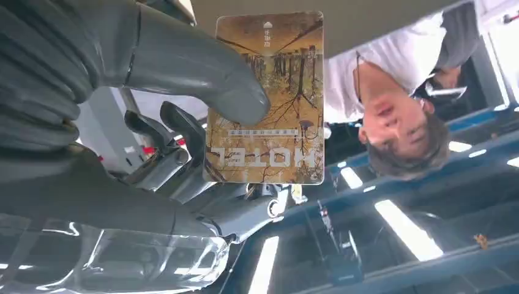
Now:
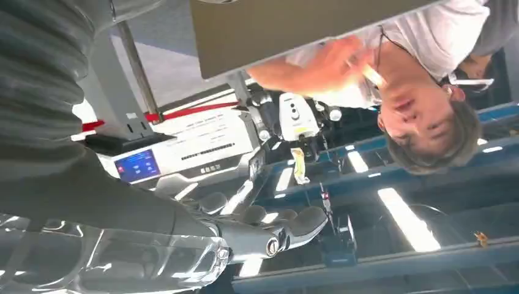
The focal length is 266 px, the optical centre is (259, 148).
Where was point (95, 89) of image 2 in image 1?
[93, 127]
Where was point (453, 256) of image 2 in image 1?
[457, 260]
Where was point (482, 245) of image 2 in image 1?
[483, 247]
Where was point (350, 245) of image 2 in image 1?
[354, 260]
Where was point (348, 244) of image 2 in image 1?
[352, 260]
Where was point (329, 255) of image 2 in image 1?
[334, 273]
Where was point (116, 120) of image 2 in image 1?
[115, 156]
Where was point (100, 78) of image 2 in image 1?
[98, 116]
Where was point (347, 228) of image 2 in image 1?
[349, 243]
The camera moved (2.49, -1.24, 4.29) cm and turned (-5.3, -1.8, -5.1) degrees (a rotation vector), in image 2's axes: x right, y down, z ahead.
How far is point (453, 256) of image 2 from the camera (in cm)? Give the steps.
Match in image 1: (457, 260)
Lens distortion: small
Corrected for the turn = (457, 260) rotated by (5.3, 1.8, 5.1) degrees = (453, 251)
Disparity in y = 251 − 256 = -5 px, too small to triangulate
Depth ≈ 216.7 cm
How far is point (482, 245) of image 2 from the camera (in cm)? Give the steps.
Match in image 1: (483, 247)
Lens distortion: small
Corrected for the turn = (483, 247) rotated by (5.3, 1.8, 5.1) degrees = (481, 242)
Disparity in y = 242 − 245 = -3 px, too small to triangulate
Depth ≈ 214.3 cm
